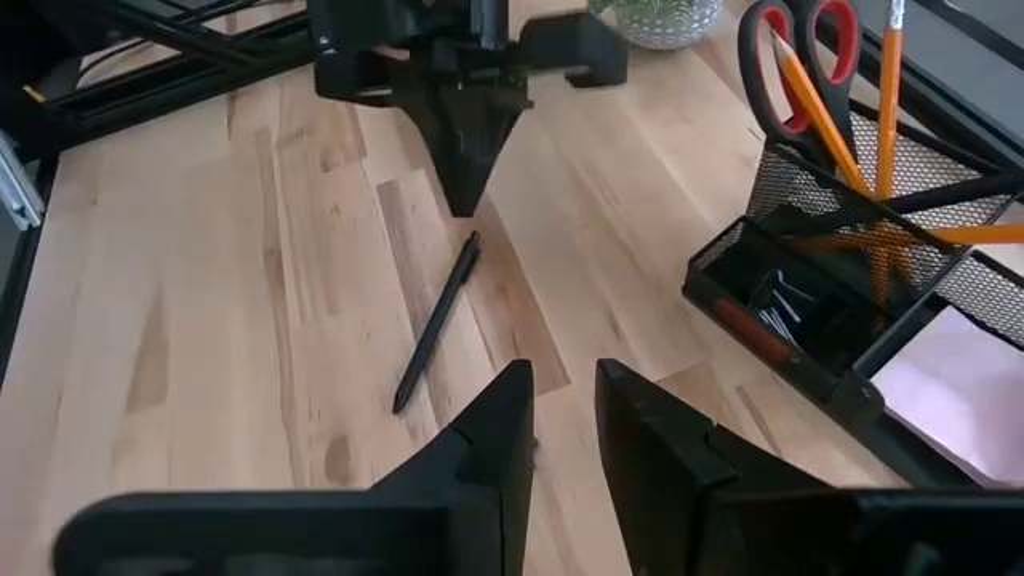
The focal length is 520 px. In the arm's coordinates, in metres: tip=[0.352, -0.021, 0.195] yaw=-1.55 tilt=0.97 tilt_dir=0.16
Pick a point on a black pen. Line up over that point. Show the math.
Black pen: at (471, 248)
Spot straight below the gripper: (621, 535)
Gap right in the image ≈ -0.088 m
Gap up in the image ≈ 0.192 m
Image right, in the arm's axes = (cos(yaw), sin(yaw)) = (cos(-1.55), sin(-1.55)) = (0.021, -1.000)
Image up, in the arm's axes = (-sin(yaw), cos(yaw)) = (1.000, 0.021)
Move = gap right × image right + gap up × image up = -0.088 × (0.021, -1.000) + 0.192 × (1.000, 0.021) = (0.190, 0.092) m
New position = tip + move = (0.352, -0.021) + (0.190, 0.092) = (0.542, 0.071) m
Distance to move = √(0.190² + 0.092²) = 0.211 m
Lined up before the move (within 0.02 m)? 0.211 ≥ 0.02, so no
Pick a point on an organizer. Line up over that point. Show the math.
Organizer: at (780, 269)
Spot straight below the gripper: (621, 535)
Gap right in the image ≈ 0.112 m
Gap up in the image ≈ 0.143 m
Image right, in the arm's axes = (cos(yaw), sin(yaw)) = (cos(-1.55), sin(-1.55)) = (0.021, -1.000)
Image up, in the arm's axes = (-sin(yaw), cos(yaw)) = (1.000, 0.021)
Move = gap right × image right + gap up × image up = 0.112 × (0.021, -1.000) + 0.143 × (1.000, 0.021) = (0.145, -0.109) m
New position = tip + move = (0.352, -0.021) + (0.145, -0.109) = (0.497, -0.130) m
Distance to move = √(0.145² + (-0.109)²) = 0.181 m
Lined up before the move (within 0.02 m)? 0.181 ≥ 0.02, so no
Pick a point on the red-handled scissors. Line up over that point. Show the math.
Red-handled scissors: at (802, 136)
Spot straight below the gripper: (621, 535)
Gap right in the image ≈ 0.113 m
Gap up in the image ≈ 0.167 m
Image right, in the arm's axes = (cos(yaw), sin(yaw)) = (cos(-1.55), sin(-1.55)) = (0.021, -1.000)
Image up, in the arm's axes = (-sin(yaw), cos(yaw)) = (1.000, 0.021)
Move = gap right × image right + gap up × image up = 0.113 × (0.021, -1.000) + 0.167 × (1.000, 0.021) = (0.169, -0.109) m
New position = tip + move = (0.352, -0.021) + (0.169, -0.109) = (0.521, -0.130) m
Distance to move = √(0.169² + (-0.109)²) = 0.201 m
Lined up before the move (within 0.02 m)? 0.201 ≥ 0.02, so no
